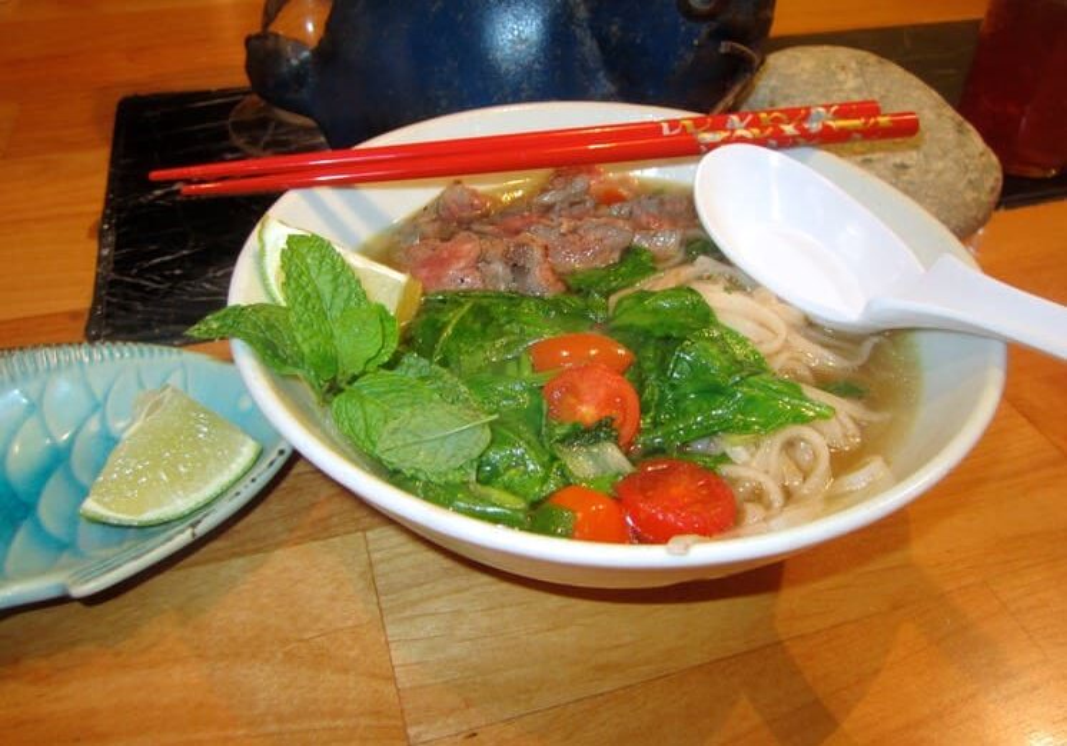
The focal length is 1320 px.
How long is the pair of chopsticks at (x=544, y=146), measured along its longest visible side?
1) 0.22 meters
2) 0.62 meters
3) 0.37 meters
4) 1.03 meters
1) 0.22 meters
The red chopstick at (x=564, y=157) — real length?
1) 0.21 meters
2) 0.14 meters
1) 0.21 meters
